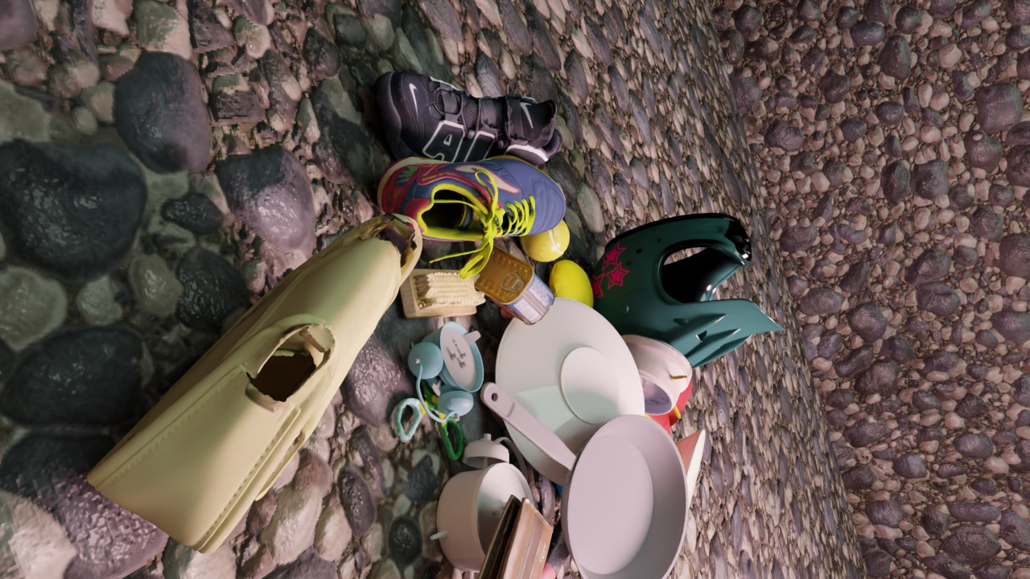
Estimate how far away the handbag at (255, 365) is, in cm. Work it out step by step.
Edges: (420, 229), (143, 519)
True size ≈ 26.6 cm
Size in pixels = √((420 − 143)² + (519 − 229)²) = 401 px
Focal length ≈ 740 px
Distance = focal length × true size ÷ size in pixels = 740 × 26.6 ÷ 401 = 49.1 cm
